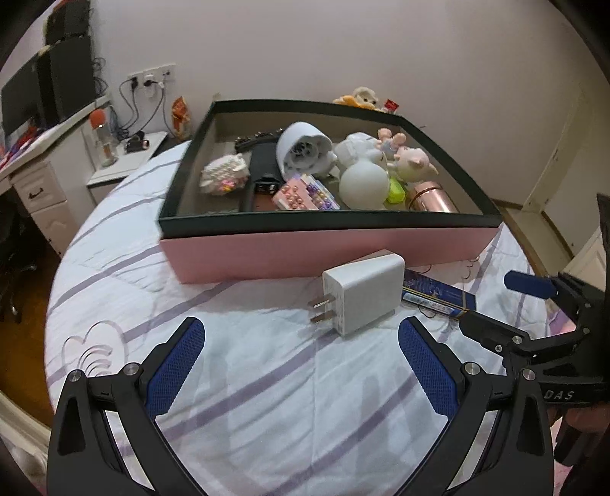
In the real scene, the white plug charger near (362,300) and the white fan near (302,151) are separated by 14.6 centimeters, point to point.
In the real scene, the white ball near (363,185) and the flat blue shiny box near (438,295) are separated by 10.6 centimeters, point to point.
In the real scene, the pink box near (305,253) and the copper tin near (432,198) are separated by 12.8 centimeters, point to point.
In the real scene, point (458,169) and point (326,109) are separated by 19.2 centimeters, point to point.
In the real scene, point (214,326) and point (300,390) are separated by 6.4 centimeters, point to point.
In the real scene, point (353,401) and point (171,342) are separated by 10.3 centimeters, point to point.
